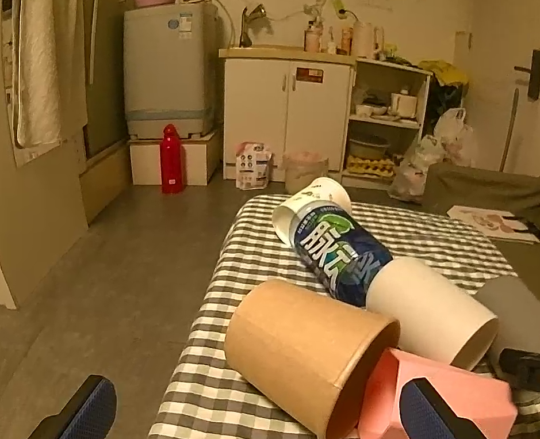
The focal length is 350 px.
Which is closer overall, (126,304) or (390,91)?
(126,304)

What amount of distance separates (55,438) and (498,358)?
29.7cm

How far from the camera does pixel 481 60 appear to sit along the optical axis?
177.0 cm

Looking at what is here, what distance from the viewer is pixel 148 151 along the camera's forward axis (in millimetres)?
1964

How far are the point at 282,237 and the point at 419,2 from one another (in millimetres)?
2411

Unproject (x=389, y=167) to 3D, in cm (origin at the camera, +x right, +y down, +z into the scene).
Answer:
(74.5, -34.3, 213.9)

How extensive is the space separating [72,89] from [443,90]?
202.6 cm

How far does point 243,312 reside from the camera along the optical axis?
0.702 ft

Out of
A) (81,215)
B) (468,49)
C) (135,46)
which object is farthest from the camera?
(468,49)

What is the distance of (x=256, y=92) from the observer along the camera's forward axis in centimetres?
194.0

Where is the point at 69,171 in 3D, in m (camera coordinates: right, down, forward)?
(-0.848, -0.235, 1.338)

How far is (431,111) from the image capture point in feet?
6.634

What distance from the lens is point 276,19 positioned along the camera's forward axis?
82.51 inches

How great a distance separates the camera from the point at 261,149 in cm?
199.8

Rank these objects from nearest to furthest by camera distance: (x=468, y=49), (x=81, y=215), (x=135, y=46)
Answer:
(x=81, y=215) → (x=135, y=46) → (x=468, y=49)

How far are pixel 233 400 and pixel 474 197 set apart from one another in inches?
48.57

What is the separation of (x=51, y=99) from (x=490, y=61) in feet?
7.271

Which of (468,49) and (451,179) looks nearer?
(451,179)

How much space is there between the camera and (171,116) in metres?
1.904

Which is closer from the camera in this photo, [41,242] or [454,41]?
[41,242]

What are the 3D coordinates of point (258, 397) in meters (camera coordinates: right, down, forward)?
(-0.007, 0.123, 0.224)

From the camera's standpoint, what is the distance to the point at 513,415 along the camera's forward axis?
0.521 feet

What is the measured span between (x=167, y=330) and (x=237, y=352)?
0.854 metres
